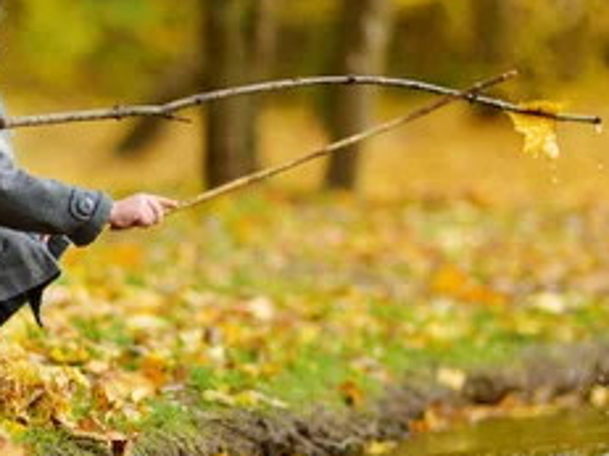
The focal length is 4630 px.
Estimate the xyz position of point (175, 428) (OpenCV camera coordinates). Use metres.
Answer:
(-0.41, 0.64, 14.81)

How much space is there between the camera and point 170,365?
16.5m

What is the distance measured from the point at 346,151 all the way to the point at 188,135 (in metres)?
15.5

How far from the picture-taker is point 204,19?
35445 millimetres

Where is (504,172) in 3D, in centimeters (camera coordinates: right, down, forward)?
(217, -60, 5030)

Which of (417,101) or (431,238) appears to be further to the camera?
(417,101)

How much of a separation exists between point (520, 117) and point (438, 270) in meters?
11.6

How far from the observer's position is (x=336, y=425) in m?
16.5

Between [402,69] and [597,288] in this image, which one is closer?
[597,288]

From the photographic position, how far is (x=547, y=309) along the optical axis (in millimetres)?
22426

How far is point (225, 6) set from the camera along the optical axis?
35295mm

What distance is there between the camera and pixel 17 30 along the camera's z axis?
69.1 m

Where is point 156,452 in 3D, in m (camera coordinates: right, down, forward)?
(-0.45, 0.69, 14.24)

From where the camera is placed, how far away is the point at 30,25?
69300 mm

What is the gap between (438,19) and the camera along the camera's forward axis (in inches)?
2564

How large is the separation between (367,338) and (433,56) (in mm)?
44531

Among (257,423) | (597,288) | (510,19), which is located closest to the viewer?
(257,423)

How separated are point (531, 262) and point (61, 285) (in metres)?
5.42

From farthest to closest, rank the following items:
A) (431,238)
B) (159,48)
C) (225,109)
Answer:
(159,48) > (225,109) > (431,238)

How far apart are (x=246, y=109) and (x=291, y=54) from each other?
34899 millimetres

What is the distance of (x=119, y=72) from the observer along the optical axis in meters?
71.0

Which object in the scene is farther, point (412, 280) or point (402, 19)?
point (402, 19)

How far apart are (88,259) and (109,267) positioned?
0.90m
